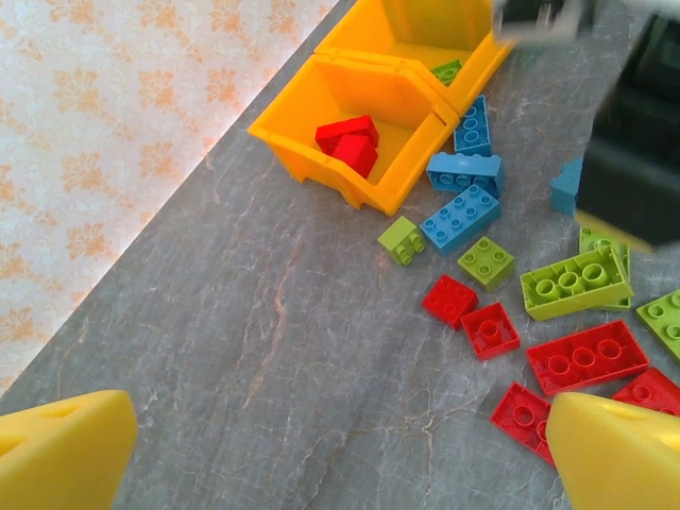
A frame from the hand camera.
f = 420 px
Measured against the claw, the red brick at <526, 413> lies right.
For the fingertips to be even with the red brick at <526, 413>, the arm must advance 5.3 inches.
To point straight at the red brick at <526, 413>, the robot's hand shifts in its camera picture down.
